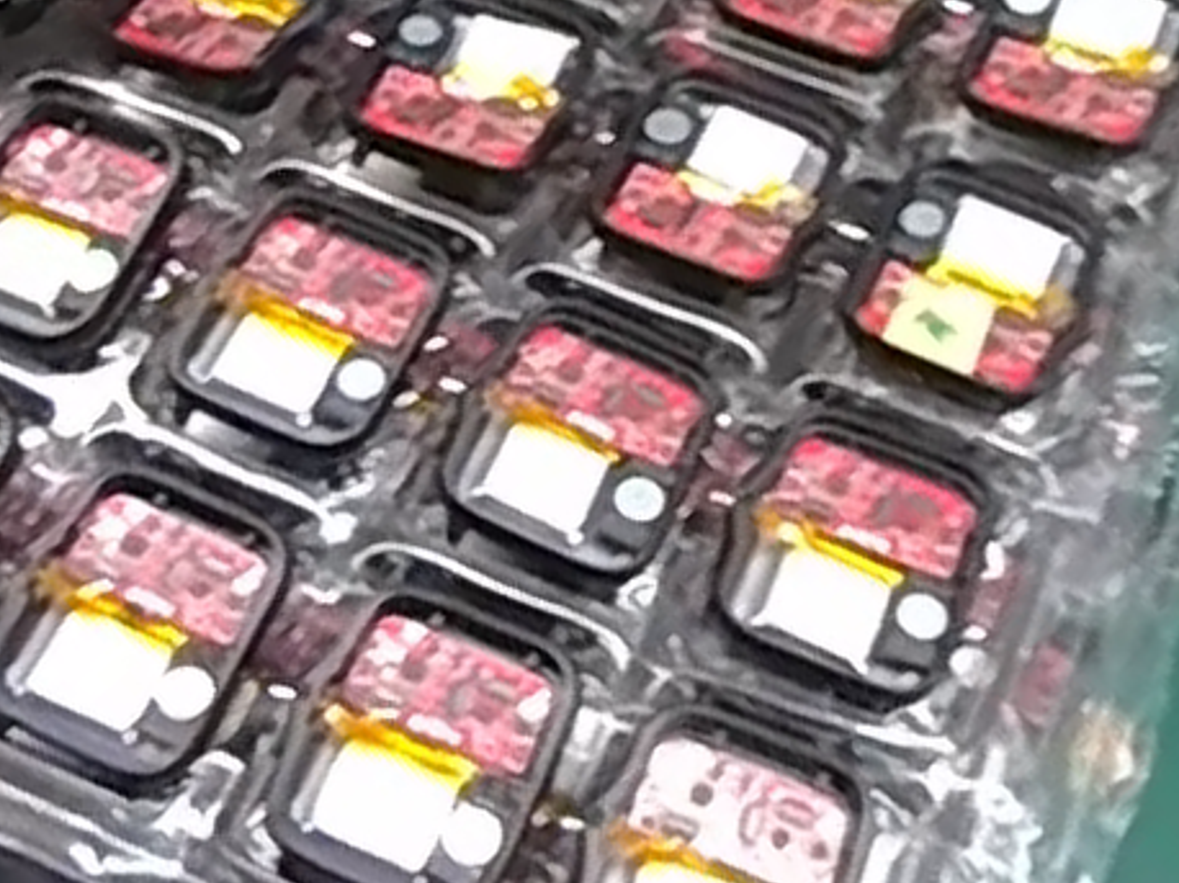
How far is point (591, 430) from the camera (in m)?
0.292
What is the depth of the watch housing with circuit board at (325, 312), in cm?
30.5
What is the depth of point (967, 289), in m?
0.310
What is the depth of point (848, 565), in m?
0.283
